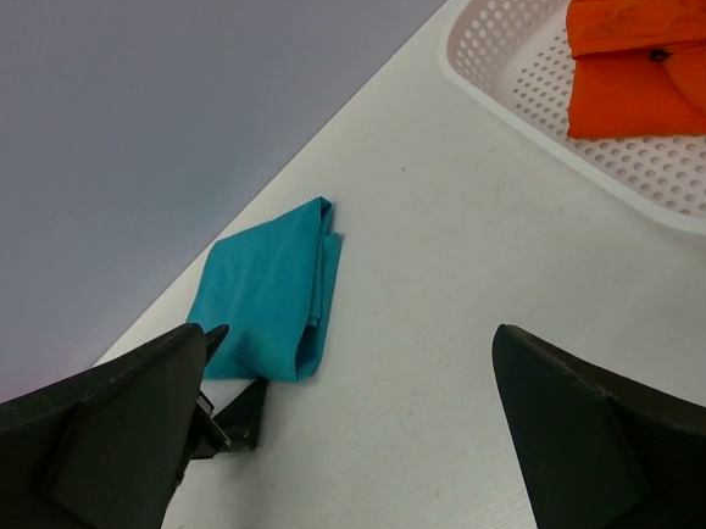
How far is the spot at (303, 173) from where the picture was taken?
650 millimetres
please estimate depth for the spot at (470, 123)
505 millimetres
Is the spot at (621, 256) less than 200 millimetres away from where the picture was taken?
no
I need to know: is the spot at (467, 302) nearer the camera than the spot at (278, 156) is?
yes
